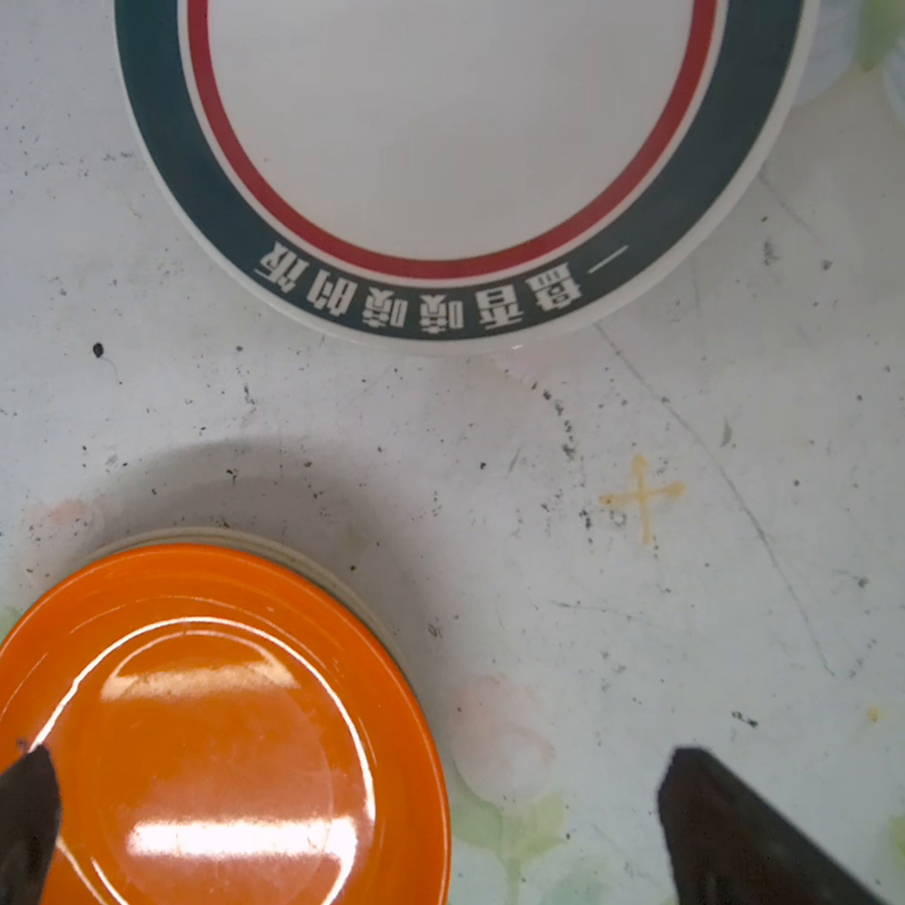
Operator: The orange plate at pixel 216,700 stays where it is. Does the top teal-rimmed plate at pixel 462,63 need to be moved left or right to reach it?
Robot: left
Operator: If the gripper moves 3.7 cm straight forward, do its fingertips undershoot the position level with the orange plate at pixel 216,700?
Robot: yes
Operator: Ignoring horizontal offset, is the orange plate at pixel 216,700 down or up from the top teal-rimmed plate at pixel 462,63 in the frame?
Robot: down
